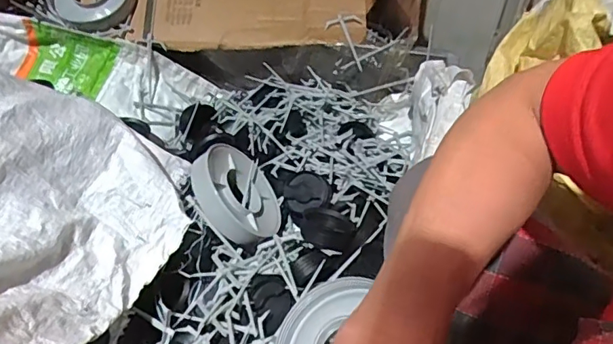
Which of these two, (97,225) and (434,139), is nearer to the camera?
(97,225)

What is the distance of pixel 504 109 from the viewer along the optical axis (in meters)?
0.309

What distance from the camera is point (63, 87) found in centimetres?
93.1

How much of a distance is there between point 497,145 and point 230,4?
2.501 ft

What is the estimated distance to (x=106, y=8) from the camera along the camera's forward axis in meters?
0.975

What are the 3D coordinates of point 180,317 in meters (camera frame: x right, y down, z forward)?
(-0.162, 0.188, 0.649)

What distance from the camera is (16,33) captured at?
2.994 feet

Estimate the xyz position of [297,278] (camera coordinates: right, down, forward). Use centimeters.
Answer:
(-1.2, 14.0, 66.2)

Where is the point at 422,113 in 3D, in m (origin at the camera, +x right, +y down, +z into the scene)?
(0.189, -0.096, 0.823)

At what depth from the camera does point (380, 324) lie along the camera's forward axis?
0.881ft

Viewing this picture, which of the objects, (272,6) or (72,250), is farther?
(272,6)

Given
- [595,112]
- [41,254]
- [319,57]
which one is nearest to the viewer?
[595,112]

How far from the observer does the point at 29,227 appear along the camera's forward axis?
0.546 m

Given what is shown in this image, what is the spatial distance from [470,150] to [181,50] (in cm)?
77.6

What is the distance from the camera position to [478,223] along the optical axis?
0.296m

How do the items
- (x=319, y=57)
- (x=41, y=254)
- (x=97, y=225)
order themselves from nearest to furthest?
(x=41, y=254) → (x=97, y=225) → (x=319, y=57)

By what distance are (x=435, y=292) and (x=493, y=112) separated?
11.9 centimetres

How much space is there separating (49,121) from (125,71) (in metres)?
0.380

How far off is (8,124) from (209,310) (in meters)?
0.318

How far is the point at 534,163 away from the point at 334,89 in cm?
70.7

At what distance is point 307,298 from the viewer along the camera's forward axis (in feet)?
1.851

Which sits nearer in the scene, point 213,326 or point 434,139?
point 213,326

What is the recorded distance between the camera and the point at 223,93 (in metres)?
1.032
